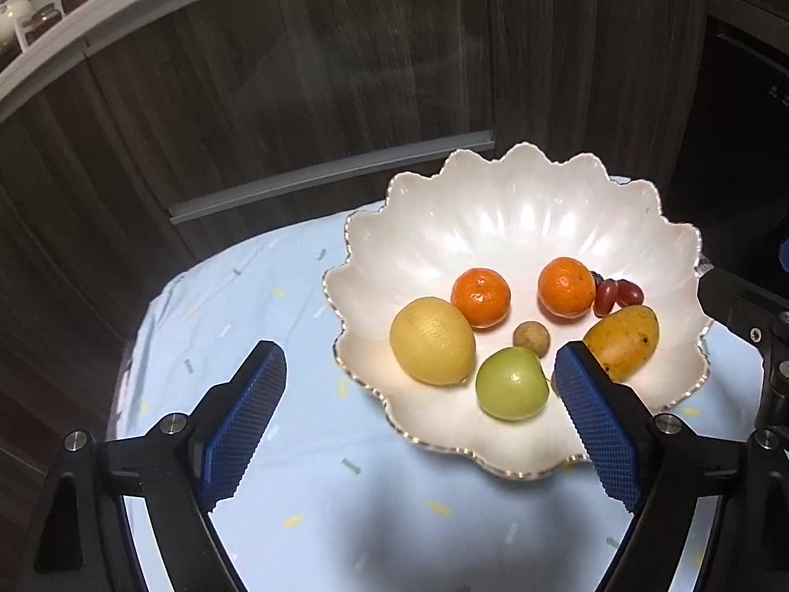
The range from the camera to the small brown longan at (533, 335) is 258mm.
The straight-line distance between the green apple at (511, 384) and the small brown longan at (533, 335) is 49mm.
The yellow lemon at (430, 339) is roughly 56mm across.
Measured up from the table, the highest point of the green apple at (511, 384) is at 50mm.
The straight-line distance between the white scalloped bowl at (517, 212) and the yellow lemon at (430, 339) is 171mm.
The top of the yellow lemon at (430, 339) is 59mm above the table.
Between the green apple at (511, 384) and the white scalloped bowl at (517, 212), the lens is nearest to the green apple.
